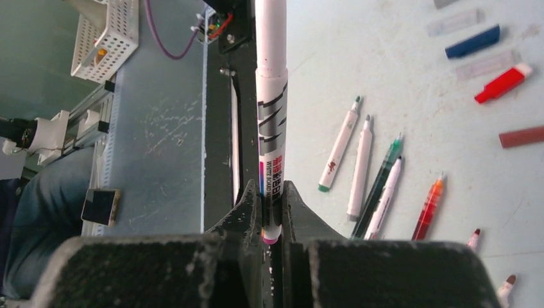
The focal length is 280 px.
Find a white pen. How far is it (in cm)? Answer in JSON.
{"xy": [365, 140], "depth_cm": 28.6}
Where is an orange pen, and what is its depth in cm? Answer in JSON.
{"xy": [435, 192], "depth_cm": 23.8}
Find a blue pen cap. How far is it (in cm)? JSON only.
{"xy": [486, 38], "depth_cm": 23.9}
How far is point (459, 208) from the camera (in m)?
0.231
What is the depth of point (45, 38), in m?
1.402
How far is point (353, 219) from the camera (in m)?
0.275
